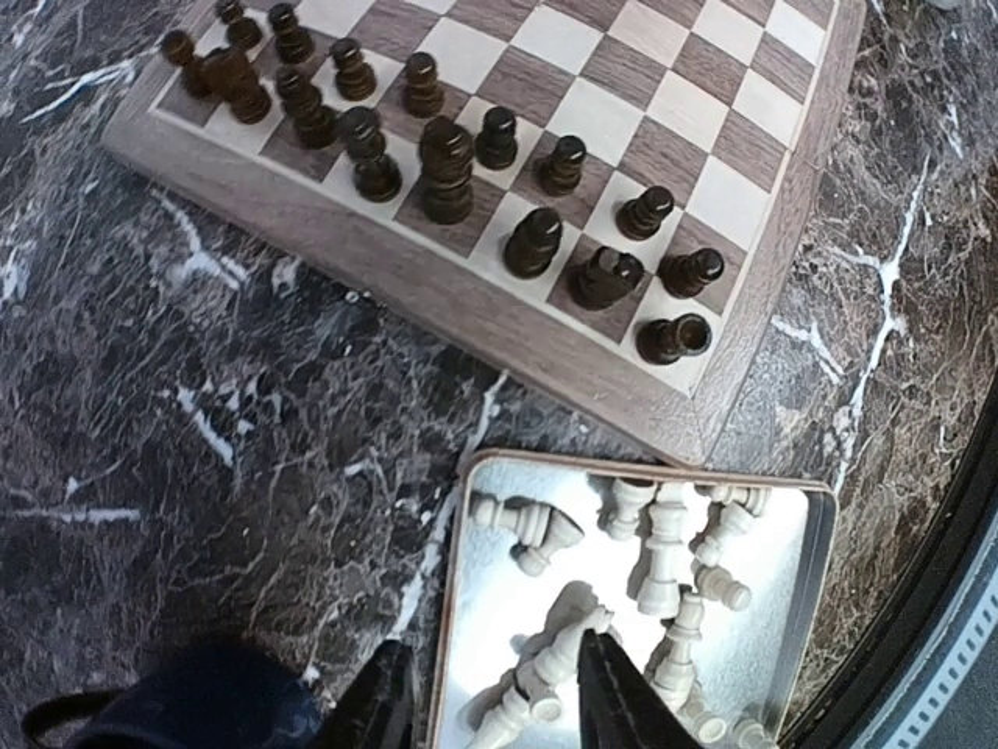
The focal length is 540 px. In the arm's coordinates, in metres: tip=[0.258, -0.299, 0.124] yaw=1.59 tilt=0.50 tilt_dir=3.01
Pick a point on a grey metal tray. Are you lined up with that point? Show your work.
Grey metal tray: at (746, 659)
Where the gripper would land: (473, 537)
Gap right in the image ≈ 0.126 m
Gap up in the image ≈ -0.071 m
Image right, in the arm's axes = (cos(yaw), sin(yaw)) = (cos(1.59), sin(1.59)) = (-0.019, 1.000)
Image up, in the arm's axes = (-sin(yaw), cos(yaw)) = (-1.000, -0.019)
Move = gap right * image right + gap up * image up = 0.126 * (-0.019, 1.000) + (-0.071) * (-1.000, -0.019) = (0.069, 0.127) m
Target = tip + move = (0.258, -0.299) + (0.069, 0.127) = (0.327, -0.172) m
Distance to move = sqrt(0.069^2 + 0.127^2) = 0.145 m
Lined up (within 0.02 m)? 0.145 >= 0.02, so no
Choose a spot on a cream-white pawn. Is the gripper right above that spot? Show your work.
Cream-white pawn: at (660, 589)
Where the gripper would land: (473, 537)
Gap right in the image ≈ 0.072 m
Gap up in the image ≈ -0.022 m
Image right, in the arm's axes = (cos(yaw), sin(yaw)) = (cos(1.59), sin(1.59)) = (-0.019, 1.000)
Image up, in the arm's axes = (-sin(yaw), cos(yaw)) = (-1.000, -0.019)
Move = gap right * image right + gap up * image up = 0.072 * (-0.019, 1.000) + (-0.022) * (-1.000, -0.019) = (0.021, 0.072) m
Target = tip + move = (0.258, -0.299) + (0.021, 0.072) = (0.279, -0.227) m
Distance to move = sqrt(0.021^2 + 0.072^2) = 0.075 m
Lined up (within 0.02 m)? 0.075 >= 0.02, so no
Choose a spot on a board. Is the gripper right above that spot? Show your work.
Board: at (708, 100)
Where the gripper would land: (473, 537)
Gap right in the image ≈ 0.099 m
Gap up in the image ≈ 0.174 m
Image right, in the arm's axes = (cos(yaw), sin(yaw)) = (cos(1.59), sin(1.59)) = (-0.019, 1.000)
Image up, in the arm's axes = (-sin(yaw), cos(yaw)) = (-1.000, -0.019)
Move = gap right * image right + gap up * image up = 0.099 * (-0.019, 1.000) + 0.174 * (-1.000, -0.019) = (-0.176, 0.096) m
Target = tip + move = (0.258, -0.299) + (-0.176, 0.096) = (0.082, -0.203) m
Distance to move = sqrt((-0.176)^2 + 0.096^2) = 0.200 m
Lined up (within 0.02 m)? 0.200 >= 0.02, so no
